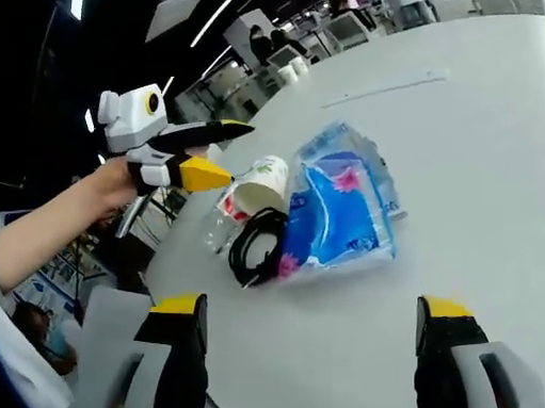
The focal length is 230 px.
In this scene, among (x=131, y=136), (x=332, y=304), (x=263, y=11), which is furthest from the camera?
(x=263, y=11)

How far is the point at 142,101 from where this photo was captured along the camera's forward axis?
0.654 ft

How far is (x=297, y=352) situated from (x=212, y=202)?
430mm

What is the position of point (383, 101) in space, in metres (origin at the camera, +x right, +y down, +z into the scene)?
(0.191, -0.185, 0.336)

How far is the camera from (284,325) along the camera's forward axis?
0.200 meters

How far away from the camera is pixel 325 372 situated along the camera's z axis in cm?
14.3

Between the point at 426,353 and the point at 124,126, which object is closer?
the point at 426,353

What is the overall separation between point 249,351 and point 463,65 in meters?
0.568

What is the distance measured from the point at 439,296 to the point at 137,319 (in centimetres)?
52.4

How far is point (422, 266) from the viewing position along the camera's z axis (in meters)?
0.145

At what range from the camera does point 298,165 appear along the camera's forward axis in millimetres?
358

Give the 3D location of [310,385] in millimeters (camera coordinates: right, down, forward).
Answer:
(24, 152, 142)

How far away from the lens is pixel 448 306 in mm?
69

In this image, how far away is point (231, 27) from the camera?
394.8 cm

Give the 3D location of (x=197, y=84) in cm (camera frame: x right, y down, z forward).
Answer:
(-184.3, -273.0, 453.5)

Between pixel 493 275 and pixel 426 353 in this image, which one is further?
pixel 493 275

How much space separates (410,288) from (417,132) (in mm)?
204

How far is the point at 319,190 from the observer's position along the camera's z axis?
0.703 feet

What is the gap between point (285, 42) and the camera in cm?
237.4

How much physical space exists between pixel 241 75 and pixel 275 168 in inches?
203.73

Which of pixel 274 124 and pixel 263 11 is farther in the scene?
pixel 263 11

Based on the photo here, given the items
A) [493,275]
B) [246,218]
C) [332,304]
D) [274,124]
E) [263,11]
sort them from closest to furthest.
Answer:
[493,275], [332,304], [246,218], [274,124], [263,11]

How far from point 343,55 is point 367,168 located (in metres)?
0.794
